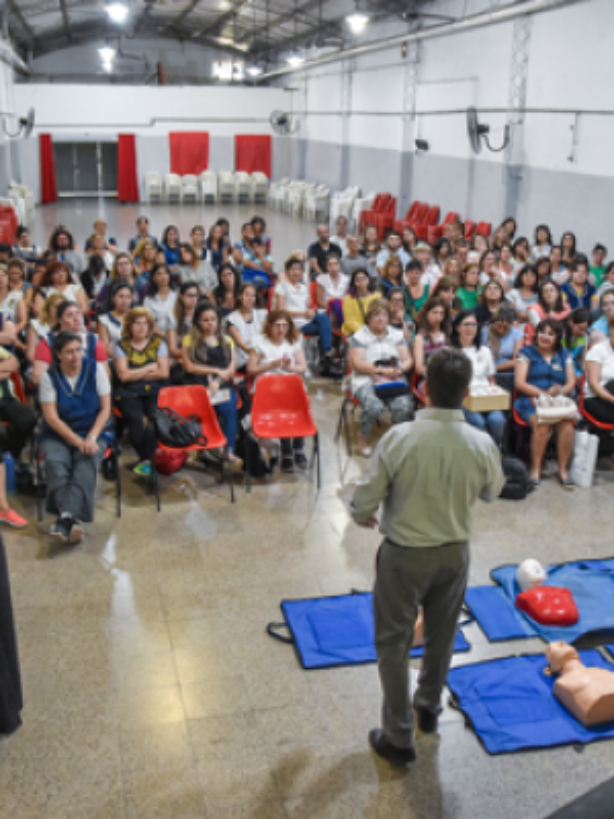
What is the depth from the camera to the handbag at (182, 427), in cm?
564.8
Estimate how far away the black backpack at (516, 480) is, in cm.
591.0
